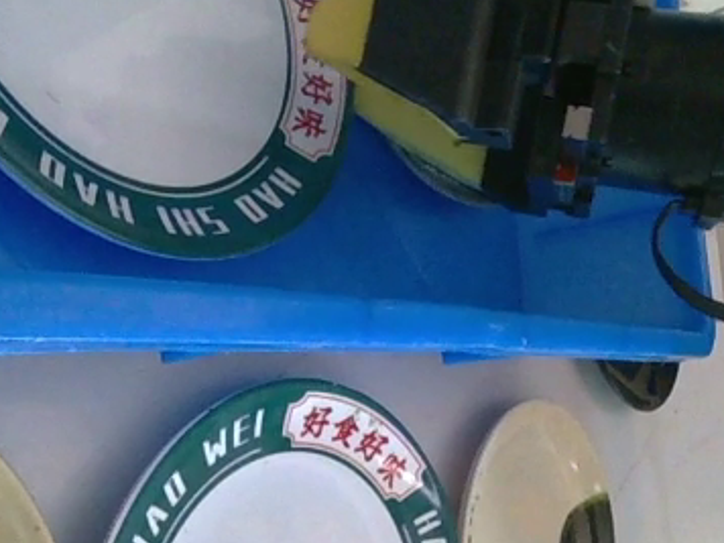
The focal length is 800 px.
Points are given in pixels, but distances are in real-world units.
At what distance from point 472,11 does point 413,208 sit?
15.1 cm

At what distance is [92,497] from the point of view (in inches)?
9.03

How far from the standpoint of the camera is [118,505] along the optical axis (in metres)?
0.235

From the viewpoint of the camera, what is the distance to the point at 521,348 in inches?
9.51

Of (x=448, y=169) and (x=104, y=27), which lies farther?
(x=448, y=169)

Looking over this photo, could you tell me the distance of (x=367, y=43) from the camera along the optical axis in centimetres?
23.7

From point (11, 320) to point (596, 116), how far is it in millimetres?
167

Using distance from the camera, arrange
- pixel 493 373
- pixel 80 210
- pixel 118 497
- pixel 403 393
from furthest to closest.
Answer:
pixel 493 373 → pixel 403 393 → pixel 118 497 → pixel 80 210

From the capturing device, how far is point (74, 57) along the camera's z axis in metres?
0.235

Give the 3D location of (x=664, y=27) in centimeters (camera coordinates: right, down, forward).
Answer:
(8.4, -6.8, 23.2)

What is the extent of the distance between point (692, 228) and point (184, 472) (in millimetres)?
269

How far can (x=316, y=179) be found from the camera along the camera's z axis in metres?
0.295

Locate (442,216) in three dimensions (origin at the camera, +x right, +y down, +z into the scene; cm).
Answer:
(3.8, -2.5, 38.7)

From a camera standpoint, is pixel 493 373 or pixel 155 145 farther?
pixel 493 373

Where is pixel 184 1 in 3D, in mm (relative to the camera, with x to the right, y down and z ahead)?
(-59, -89, 272)

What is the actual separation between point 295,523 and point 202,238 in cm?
10.9

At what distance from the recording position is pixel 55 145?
0.222m

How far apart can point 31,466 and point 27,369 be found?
2.7cm

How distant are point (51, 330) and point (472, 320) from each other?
12.4 centimetres

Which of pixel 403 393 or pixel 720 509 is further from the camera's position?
pixel 720 509

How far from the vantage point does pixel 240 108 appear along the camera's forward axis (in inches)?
11.18

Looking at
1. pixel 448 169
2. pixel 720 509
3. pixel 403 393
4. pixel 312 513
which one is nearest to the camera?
pixel 312 513

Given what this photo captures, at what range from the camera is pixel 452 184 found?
0.354 meters
